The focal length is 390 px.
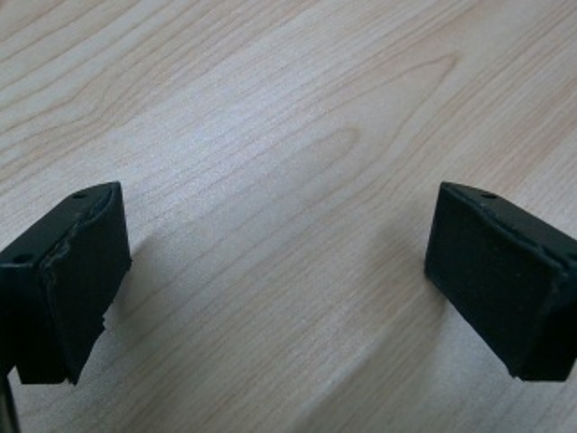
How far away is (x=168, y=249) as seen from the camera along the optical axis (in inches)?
3.98

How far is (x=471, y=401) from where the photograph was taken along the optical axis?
9.4 centimetres

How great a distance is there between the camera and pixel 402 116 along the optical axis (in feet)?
0.412

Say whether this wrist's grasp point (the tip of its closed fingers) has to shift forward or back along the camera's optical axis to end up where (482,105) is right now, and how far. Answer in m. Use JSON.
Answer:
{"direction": "forward", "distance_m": 0.018}

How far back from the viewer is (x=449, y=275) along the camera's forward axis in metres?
0.086

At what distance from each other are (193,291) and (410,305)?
0.055 meters

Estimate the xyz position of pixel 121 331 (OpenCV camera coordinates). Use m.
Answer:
(-0.041, 0.028, 0.092)

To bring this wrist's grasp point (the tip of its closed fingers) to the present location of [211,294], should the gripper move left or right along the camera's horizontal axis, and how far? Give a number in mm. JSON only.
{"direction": "left", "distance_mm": 19}

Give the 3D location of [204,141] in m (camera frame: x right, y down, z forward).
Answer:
(-0.025, -0.022, 0.115)

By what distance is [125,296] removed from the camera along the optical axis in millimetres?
95

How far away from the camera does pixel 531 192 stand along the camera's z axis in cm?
11.8

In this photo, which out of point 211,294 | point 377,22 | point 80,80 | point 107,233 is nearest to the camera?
point 107,233

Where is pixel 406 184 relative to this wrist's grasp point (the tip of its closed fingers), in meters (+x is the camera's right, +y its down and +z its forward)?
(0.034, -0.011, 0.004)

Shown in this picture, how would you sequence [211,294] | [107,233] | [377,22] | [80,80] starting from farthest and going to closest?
[377,22] > [80,80] > [211,294] > [107,233]

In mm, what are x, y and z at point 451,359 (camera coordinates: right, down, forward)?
(39, 34, 97)

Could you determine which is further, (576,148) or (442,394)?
(576,148)

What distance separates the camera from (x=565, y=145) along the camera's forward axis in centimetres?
12.6

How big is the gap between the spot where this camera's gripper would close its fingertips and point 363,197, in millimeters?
23

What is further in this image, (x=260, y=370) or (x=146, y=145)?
(x=146, y=145)

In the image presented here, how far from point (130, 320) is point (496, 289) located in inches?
3.11

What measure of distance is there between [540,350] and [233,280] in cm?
6.4

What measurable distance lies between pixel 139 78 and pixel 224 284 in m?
0.074

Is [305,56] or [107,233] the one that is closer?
[107,233]

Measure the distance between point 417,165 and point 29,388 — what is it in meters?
0.116

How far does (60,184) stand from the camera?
0.346 feet

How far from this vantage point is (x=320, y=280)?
0.333 ft

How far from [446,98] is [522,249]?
0.253 ft
